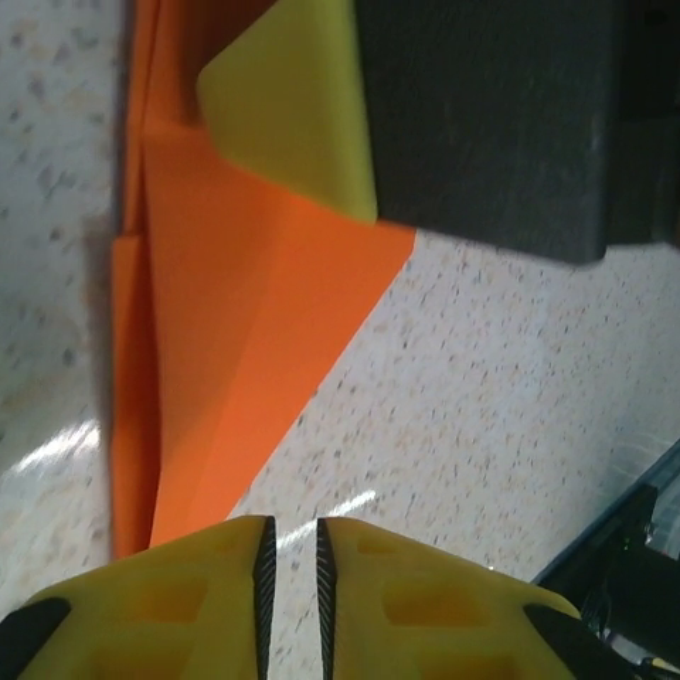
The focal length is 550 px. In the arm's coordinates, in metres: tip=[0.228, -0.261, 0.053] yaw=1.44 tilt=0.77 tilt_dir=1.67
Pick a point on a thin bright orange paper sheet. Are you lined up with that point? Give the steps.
Thin bright orange paper sheet: pixel (252, 284)
Where the gripper would land if lowered vertically: (164, 449)
Offset right in the picture ~ 0.026 m
Offset up in the picture ~ 0.035 m
Picture right, in the arm's axes = (cos(yaw), sin(yaw)) = (cos(1.44), sin(1.44)) = (0.130, 0.991)
Picture up, in the arm's axes = (-sin(yaw), cos(yaw)) = (-0.991, 0.130)
Move = offset right * picture right + offset up * picture up = 0.026 * (0.130, 0.991) + 0.035 * (-0.991, 0.130) = (-0.031, 0.030) m
Target = tip + move = (0.228, -0.261) + (-0.031, 0.030) = (0.197, -0.231) m
Length of the move = sqrt((-0.031)**2 + 0.030**2) = 0.043 m
Lined up (within 0.02 m)? 0.043 >= 0.02, so no
